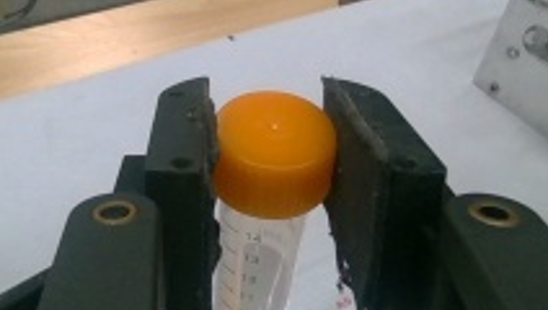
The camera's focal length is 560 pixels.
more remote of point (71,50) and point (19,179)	point (71,50)
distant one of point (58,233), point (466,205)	point (58,233)
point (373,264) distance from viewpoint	8.4 cm
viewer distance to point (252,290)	12.1 cm
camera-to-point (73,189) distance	29.8 cm
